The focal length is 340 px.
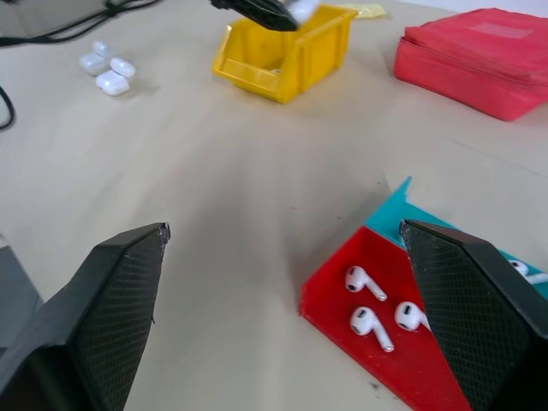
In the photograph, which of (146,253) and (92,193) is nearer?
(146,253)

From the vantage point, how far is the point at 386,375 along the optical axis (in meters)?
0.211

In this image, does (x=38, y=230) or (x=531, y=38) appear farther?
(x=531, y=38)

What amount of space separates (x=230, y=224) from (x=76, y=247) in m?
0.137

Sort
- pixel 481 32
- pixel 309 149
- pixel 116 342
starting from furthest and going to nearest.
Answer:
pixel 481 32, pixel 309 149, pixel 116 342

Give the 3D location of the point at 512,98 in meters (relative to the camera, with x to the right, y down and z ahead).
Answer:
(0.278, -0.123, 0.387)

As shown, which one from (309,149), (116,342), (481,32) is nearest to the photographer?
(116,342)

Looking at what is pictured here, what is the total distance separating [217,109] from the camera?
17.19 inches

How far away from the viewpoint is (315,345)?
0.763 feet

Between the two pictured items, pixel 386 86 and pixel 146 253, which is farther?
pixel 386 86

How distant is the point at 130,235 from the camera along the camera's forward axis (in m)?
0.083

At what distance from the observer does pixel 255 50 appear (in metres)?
0.490

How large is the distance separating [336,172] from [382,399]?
0.209m

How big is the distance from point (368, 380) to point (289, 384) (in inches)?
1.98

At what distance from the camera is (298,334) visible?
0.782 feet

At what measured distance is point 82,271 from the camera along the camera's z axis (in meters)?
0.067

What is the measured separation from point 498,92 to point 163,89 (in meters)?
0.430

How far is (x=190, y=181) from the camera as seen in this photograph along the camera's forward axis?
345 mm

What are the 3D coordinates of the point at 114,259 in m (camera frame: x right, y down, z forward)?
(-0.033, 0.011, 0.070)

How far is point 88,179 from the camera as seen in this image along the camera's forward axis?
0.354m

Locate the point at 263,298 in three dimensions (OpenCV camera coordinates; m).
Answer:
(-0.006, 0.071, 0.258)

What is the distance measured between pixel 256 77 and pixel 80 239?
27.2 cm

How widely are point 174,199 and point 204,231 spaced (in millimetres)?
54
